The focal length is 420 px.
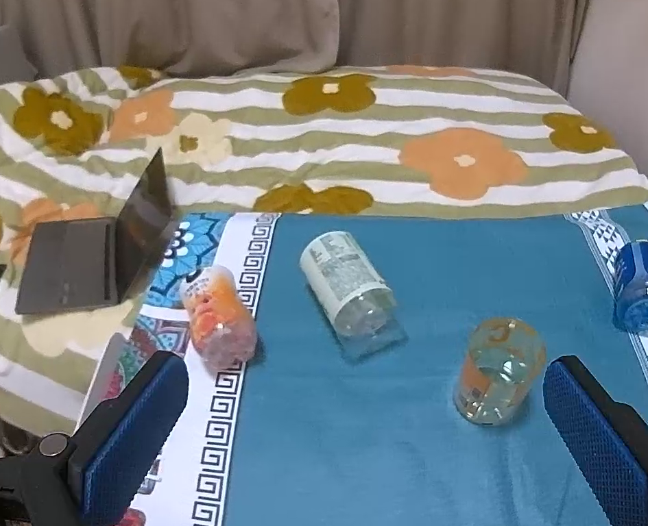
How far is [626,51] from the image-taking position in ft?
3.12

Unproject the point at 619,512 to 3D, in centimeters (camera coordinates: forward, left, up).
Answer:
(6.2, -6.1, -5.5)

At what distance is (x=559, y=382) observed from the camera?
0.10m

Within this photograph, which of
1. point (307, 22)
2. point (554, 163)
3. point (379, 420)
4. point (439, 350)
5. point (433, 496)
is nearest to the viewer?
point (433, 496)

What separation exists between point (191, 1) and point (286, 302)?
4.214ft

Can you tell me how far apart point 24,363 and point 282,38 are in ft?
4.05

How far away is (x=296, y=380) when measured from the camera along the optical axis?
37.2cm

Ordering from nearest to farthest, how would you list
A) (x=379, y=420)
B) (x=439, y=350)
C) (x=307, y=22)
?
(x=379, y=420) → (x=439, y=350) → (x=307, y=22)

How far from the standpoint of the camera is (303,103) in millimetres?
1113

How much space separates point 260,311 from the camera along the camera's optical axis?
428 mm

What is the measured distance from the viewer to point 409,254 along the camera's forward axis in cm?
47.1

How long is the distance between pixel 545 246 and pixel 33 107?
1308mm

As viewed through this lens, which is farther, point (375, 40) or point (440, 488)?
point (375, 40)

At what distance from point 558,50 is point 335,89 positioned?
90.9 cm

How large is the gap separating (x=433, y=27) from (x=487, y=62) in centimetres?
26.5

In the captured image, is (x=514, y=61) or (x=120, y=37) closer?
(x=120, y=37)

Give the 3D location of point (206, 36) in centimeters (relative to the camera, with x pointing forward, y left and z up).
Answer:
(131.6, 44.0, 79.5)

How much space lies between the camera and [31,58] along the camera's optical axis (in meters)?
1.24

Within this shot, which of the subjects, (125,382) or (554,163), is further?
(554,163)

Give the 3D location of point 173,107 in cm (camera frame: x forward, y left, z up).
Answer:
(115.1, 46.1, 45.7)

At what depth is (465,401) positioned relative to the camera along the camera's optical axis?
31.9 cm

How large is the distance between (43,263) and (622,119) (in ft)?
5.32

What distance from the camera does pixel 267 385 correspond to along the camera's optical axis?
0.37 meters
